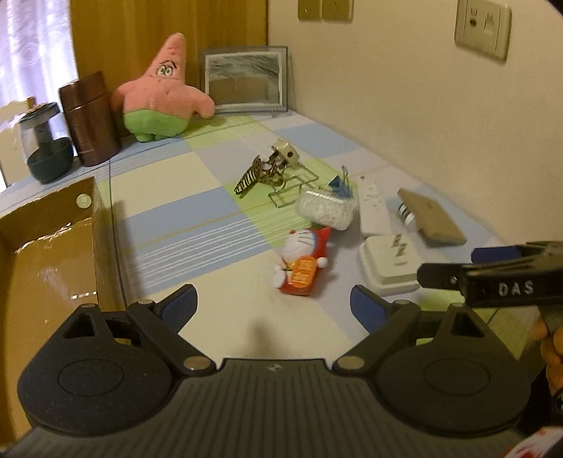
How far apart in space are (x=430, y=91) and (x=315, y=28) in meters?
0.30

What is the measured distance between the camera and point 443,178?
1.180 ft

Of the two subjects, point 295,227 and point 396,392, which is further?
point 295,227

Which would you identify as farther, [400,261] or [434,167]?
[434,167]

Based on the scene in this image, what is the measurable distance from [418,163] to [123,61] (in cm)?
64.9

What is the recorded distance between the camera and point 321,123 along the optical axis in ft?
1.88

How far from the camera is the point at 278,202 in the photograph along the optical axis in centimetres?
35.3

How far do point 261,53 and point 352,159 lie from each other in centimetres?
35.1

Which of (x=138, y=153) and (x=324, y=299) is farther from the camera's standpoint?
(x=138, y=153)

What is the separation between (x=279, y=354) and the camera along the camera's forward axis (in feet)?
0.66

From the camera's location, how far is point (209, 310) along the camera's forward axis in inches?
9.08

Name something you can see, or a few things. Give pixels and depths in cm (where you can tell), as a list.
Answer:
- cardboard box (46, 247)
- red toy (303, 262): 22.7 cm

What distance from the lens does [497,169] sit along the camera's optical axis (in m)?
0.27

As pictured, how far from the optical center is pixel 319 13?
0.42 m

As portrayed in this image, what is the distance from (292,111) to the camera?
63.0cm

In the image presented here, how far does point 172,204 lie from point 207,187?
5.9 centimetres

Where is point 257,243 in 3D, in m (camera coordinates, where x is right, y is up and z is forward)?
(-0.020, -0.023, 0.296)

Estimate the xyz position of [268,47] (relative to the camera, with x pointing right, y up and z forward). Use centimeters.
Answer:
(-1.4, 42.5, 53.7)
